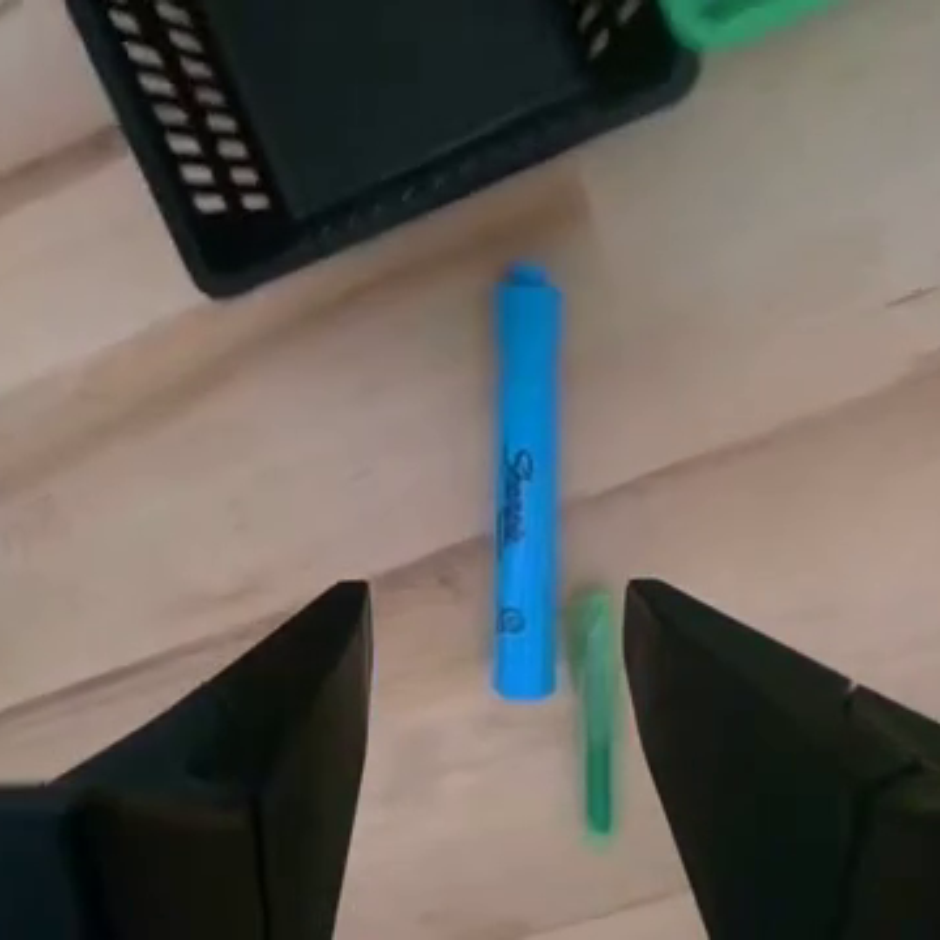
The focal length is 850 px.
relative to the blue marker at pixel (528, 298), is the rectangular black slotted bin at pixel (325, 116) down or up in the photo up
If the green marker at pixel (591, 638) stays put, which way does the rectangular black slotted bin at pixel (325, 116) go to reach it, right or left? right
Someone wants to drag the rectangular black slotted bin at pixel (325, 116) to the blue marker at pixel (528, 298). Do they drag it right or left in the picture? right
